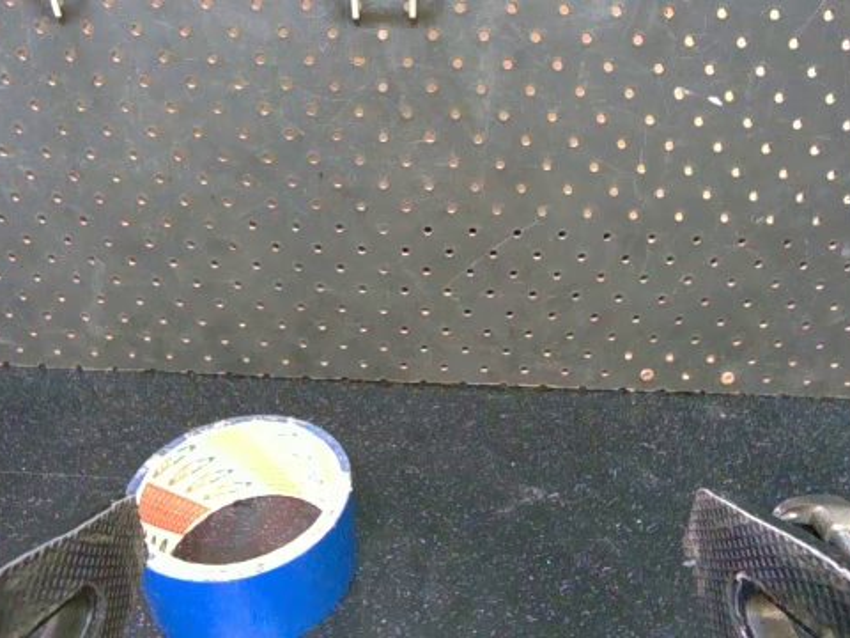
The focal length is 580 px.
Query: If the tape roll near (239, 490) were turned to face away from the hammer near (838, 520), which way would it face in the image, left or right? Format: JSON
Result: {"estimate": "left"}
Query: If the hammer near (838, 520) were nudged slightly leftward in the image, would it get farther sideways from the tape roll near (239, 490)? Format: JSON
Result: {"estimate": "no"}
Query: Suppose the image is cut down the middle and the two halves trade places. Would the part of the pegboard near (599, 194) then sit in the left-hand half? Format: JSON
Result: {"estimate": "yes"}
